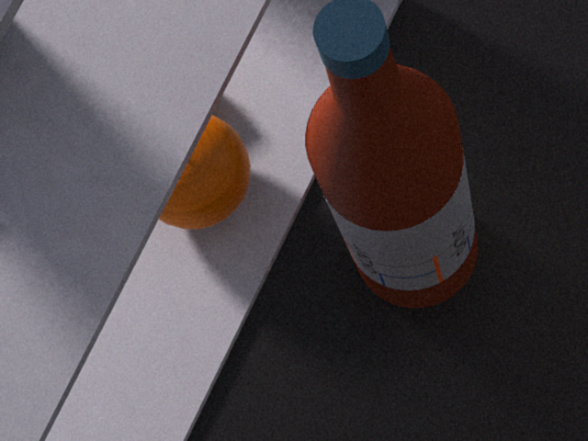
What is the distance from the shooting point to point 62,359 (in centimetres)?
62.8

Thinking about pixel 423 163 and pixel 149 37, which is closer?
pixel 423 163

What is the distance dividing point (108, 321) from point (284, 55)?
20.8 centimetres

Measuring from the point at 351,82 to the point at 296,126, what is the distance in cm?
29.9

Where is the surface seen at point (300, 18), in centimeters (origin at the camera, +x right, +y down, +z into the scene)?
(0.5, -13.4, 88.8)

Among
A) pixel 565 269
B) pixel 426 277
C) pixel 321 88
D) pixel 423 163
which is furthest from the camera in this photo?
pixel 321 88

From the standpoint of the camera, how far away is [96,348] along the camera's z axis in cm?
83.9

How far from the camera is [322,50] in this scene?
0.548 metres

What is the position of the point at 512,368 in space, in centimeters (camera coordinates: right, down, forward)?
(13.0, 8.8, 79.5)

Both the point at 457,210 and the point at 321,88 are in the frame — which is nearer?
the point at 457,210

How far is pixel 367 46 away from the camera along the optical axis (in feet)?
1.789

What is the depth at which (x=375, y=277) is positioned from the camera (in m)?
0.774

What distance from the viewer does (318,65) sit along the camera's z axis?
875mm

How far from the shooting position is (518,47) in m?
0.861

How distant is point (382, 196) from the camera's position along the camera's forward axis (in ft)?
2.094

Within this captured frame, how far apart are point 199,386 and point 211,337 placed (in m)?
0.031

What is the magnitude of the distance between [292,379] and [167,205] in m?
0.131
